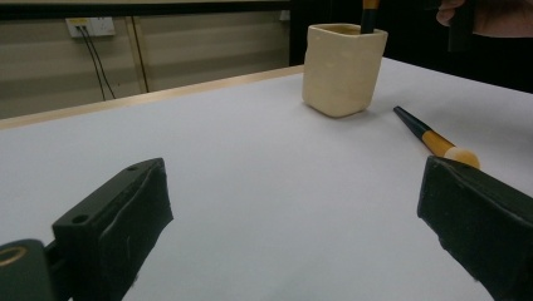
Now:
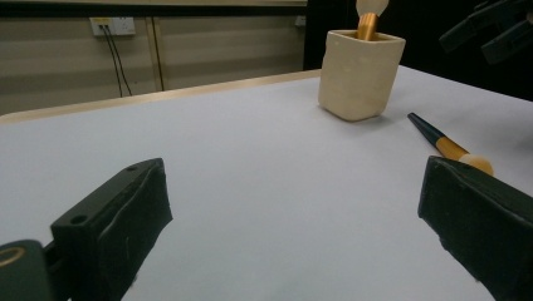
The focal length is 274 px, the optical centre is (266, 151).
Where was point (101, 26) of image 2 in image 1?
[78, 28]
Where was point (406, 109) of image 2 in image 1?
[392, 103]
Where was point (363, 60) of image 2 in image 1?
[346, 55]
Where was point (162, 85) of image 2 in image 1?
[147, 87]
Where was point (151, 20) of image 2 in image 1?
[131, 20]
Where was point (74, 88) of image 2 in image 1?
[54, 92]
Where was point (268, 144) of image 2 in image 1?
[251, 146]
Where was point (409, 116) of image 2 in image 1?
[394, 109]
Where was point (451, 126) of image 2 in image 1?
[437, 118]
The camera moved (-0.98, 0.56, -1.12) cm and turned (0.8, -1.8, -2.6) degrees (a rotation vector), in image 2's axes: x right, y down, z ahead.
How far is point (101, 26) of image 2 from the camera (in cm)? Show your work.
In image 1: (78, 28)
Lens distortion: small
Without the rotation = (78, 28) rotated by (-0.8, 1.8, 2.6) degrees = (97, 27)
Shift in x = 97 - 101 = -4 px, too small to triangulate
Estimated depth ≈ 117.6 cm
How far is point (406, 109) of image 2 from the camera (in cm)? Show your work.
In image 1: (392, 103)
Lens distortion: small
Without the rotation = (392, 103) rotated by (-0.8, 1.8, 2.6) degrees = (404, 112)
Shift in y = 112 - 109 = 3 px, too small to triangulate
Estimated depth ≈ 43.3 cm
